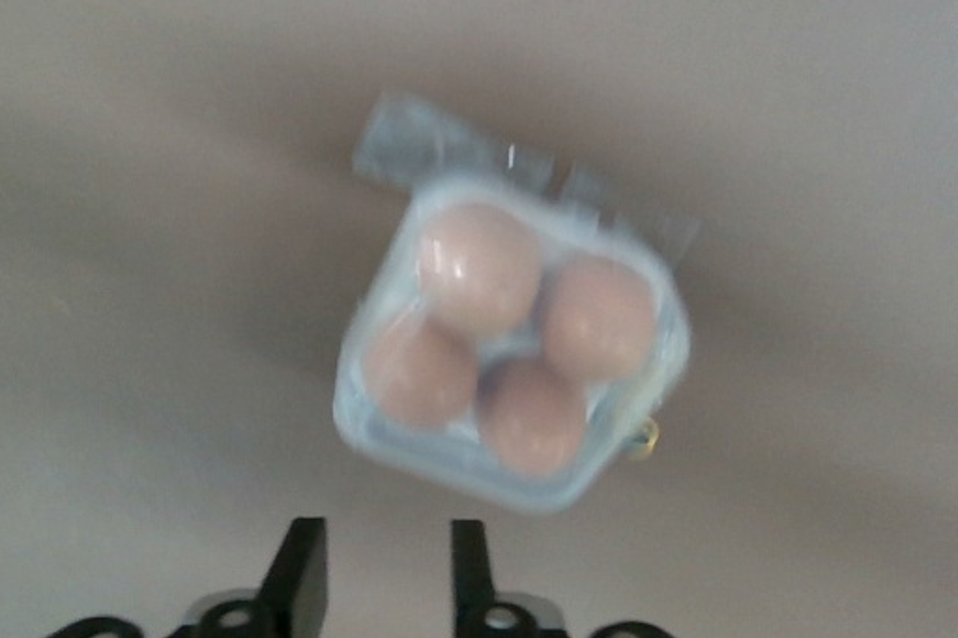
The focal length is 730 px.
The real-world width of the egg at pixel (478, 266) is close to 0.042 m.
